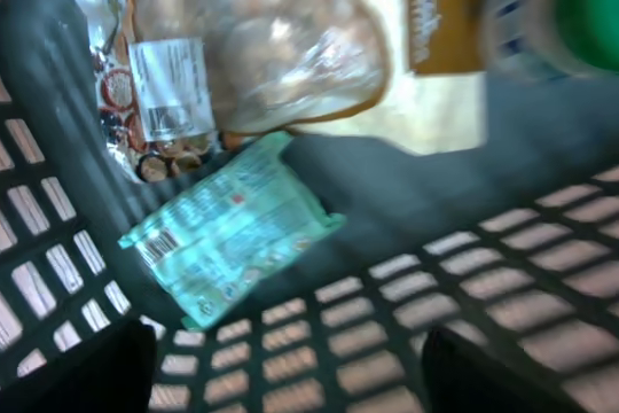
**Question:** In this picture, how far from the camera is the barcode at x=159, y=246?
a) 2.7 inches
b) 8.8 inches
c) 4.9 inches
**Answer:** b)

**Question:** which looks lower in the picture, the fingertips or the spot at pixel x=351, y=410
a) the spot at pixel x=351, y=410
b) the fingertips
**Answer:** a)

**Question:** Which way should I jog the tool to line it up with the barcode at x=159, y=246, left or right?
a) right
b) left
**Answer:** b)

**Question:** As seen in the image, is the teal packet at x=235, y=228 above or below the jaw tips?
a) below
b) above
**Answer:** b)

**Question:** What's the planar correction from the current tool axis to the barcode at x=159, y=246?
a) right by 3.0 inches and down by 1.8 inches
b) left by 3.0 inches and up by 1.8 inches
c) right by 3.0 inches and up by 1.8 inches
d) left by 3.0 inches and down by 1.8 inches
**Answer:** d)

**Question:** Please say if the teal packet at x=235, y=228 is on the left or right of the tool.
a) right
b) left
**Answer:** b)

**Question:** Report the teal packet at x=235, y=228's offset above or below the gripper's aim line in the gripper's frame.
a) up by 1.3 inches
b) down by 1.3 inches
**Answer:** b)

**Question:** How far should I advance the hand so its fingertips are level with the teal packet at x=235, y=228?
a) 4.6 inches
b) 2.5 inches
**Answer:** a)

